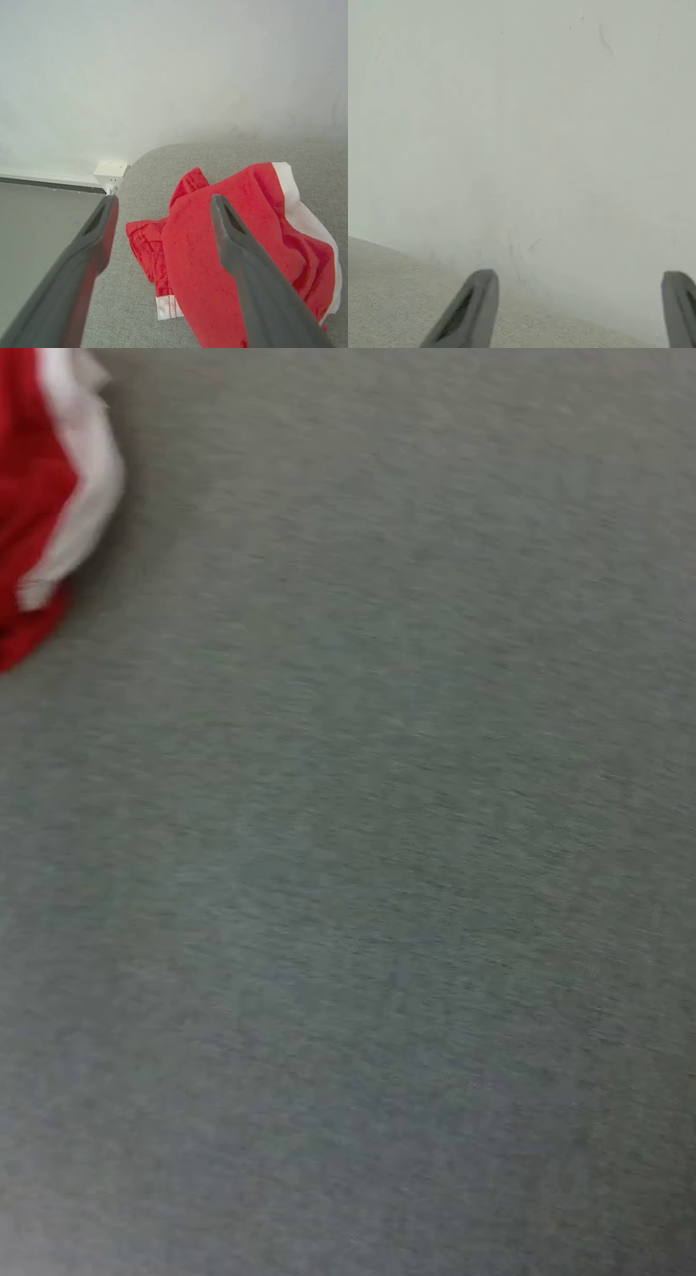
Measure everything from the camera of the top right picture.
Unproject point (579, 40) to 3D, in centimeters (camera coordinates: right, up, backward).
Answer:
(5.5, 12.6, -42.6)

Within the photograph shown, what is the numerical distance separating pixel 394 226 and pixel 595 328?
1.466ft

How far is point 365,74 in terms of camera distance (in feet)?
2.13

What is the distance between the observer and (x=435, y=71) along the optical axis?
0.56 m

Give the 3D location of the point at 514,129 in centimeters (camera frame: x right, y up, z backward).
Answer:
(-0.8, 4.9, -50.4)

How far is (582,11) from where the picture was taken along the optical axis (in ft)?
1.37

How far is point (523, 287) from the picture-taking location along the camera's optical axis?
0.56 meters

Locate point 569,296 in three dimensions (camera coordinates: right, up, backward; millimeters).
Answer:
(56, -147, -509)

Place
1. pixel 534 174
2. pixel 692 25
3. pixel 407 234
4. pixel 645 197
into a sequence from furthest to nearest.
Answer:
1. pixel 407 234
2. pixel 534 174
3. pixel 645 197
4. pixel 692 25

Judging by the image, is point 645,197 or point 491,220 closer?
point 645,197

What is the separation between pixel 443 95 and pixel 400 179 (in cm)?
16.7

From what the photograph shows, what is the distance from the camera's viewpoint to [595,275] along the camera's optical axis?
0.48 meters

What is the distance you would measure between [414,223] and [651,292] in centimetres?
38.3

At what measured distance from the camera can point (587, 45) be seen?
42.1 centimetres

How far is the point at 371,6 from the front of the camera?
608mm

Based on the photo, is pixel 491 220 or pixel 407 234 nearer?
pixel 491 220

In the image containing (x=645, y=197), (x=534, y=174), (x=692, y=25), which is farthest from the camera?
(x=534, y=174)

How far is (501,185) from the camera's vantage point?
538 millimetres

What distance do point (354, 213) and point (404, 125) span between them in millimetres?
234

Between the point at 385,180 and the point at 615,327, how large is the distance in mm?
411

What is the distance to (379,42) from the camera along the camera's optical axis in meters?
0.62

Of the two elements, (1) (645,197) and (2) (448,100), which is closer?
(1) (645,197)

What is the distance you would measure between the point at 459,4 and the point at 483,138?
148 mm
